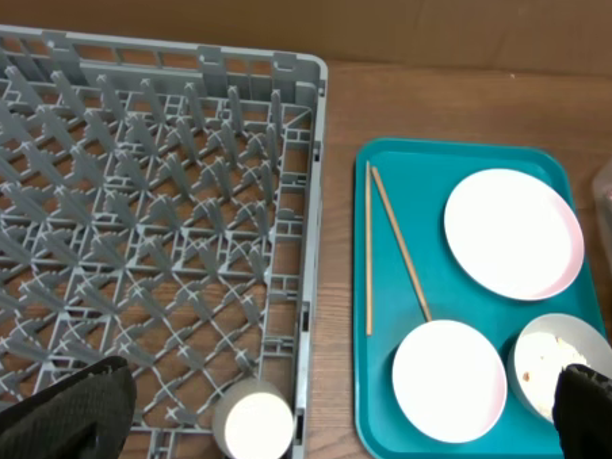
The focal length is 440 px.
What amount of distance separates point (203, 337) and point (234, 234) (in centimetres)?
12.4

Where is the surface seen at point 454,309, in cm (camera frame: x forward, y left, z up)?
(52.2, -18.1, -9.7)

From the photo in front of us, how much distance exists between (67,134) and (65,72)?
9.0cm

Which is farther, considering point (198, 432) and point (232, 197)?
point (232, 197)

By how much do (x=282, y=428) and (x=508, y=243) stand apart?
36.9 cm

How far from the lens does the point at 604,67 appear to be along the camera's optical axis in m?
0.666

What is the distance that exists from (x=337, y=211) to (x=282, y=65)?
0.203 m

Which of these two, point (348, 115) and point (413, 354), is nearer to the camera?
point (413, 354)

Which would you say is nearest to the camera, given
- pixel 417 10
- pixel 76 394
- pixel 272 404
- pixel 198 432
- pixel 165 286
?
pixel 76 394

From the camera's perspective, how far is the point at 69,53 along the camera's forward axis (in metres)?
0.578

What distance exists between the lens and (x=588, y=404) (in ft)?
0.258

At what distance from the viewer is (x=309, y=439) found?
465mm

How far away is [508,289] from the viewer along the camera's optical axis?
1.713 ft

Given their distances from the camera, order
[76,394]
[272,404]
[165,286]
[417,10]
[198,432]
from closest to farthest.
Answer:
[76,394]
[272,404]
[198,432]
[165,286]
[417,10]

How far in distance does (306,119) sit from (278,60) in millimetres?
91

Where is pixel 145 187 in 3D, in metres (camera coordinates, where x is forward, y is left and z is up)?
(0.564, 0.197, 0.052)

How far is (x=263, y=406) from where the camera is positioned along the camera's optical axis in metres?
0.370

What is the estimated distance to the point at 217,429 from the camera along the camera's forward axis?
38.6cm

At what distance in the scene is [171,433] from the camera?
452 mm

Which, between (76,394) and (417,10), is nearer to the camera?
(76,394)

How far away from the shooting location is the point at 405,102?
25.93 inches

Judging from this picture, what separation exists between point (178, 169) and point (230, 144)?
0.074 metres

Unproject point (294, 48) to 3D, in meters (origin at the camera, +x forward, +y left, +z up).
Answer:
(0.673, 0.017, 0.277)
